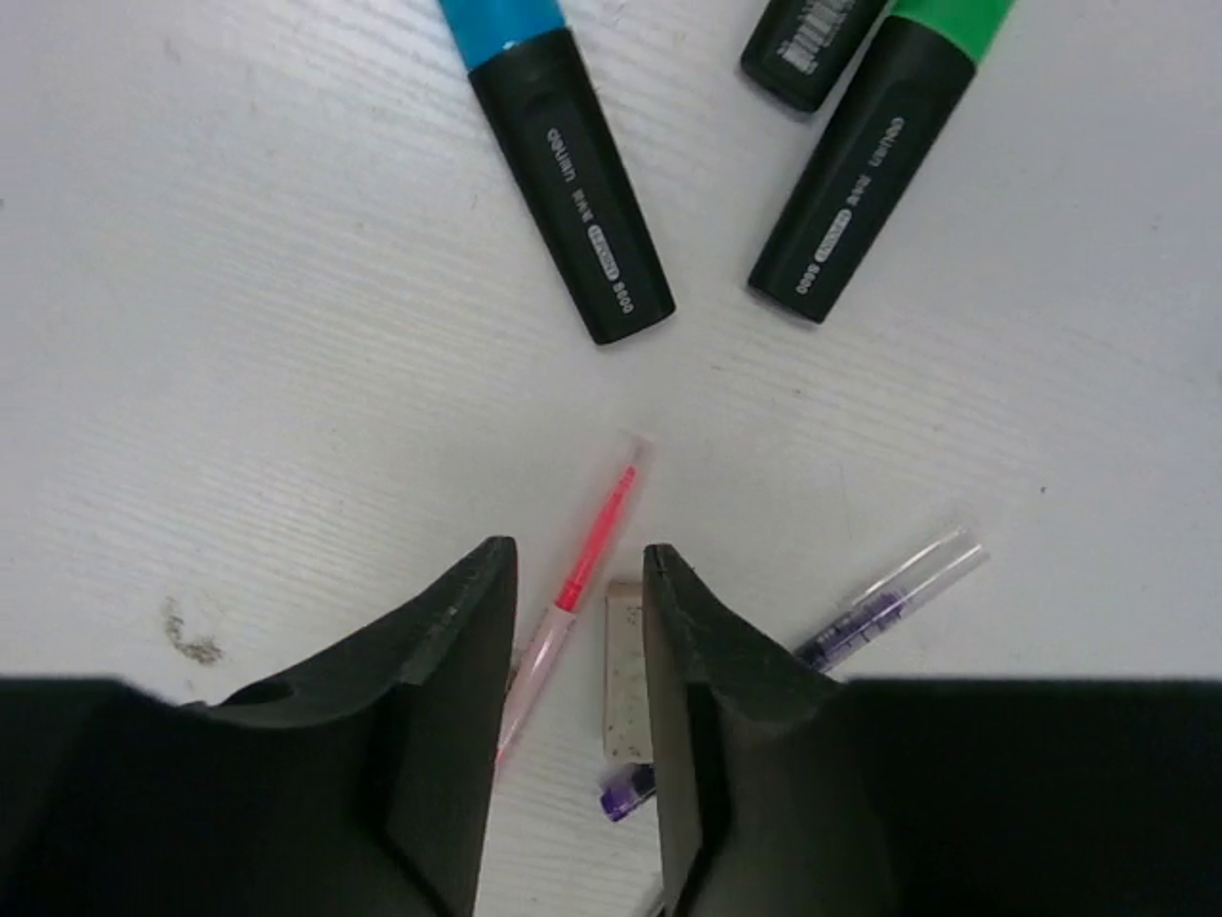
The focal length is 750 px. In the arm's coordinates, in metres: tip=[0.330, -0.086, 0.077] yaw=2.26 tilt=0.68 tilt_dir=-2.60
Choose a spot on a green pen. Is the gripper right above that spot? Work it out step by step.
Green pen: at (927, 52)
Where the gripper would land: (557, 481)
Gap right in the picture ≈ 0.089 m
Gap up in the picture ≈ 0.109 m
Picture right, in the arm's axes = (cos(yaw), sin(yaw)) = (cos(2.26), sin(2.26)) = (-0.636, 0.772)
Picture up, in the arm's axes = (-sin(yaw), cos(yaw)) = (-0.772, -0.636)
Move = gap right × picture right + gap up × picture up = 0.089 × (-0.636, 0.772) + 0.109 × (-0.772, -0.636) = (-0.141, -0.001) m
Goal = tip + move = (0.330, -0.086) + (-0.141, -0.001) = (0.189, -0.087) m
Length of the move = √((-0.141)² + (-0.001)²) = 0.141 m
Lined up (within 0.02 m)? 0.141 ≥ 0.02, so no
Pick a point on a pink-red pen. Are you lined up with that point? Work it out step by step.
Pink-red pen: at (541, 654)
Where the gripper would land: (557, 481)
Gap right in the picture ≈ -0.005 m
Gap up in the picture ≈ -0.053 m
Picture right, in the arm's axes = (cos(yaw), sin(yaw)) = (cos(2.26), sin(2.26)) = (-0.636, 0.772)
Picture up, in the arm's axes = (-sin(yaw), cos(yaw)) = (-0.772, -0.636)
Move = gap right × picture right + gap up × picture up = -0.005 × (-0.636, 0.772) + (-0.053) × (-0.772, -0.636) = (0.044, 0.030) m
Goal = tip + move = (0.330, -0.086) + (0.044, 0.030) = (0.374, -0.056) m
Length of the move = √(0.044² + 0.030²) = 0.053 m
Lined up (within 0.02 m)? 0.053 ≥ 0.02, so no
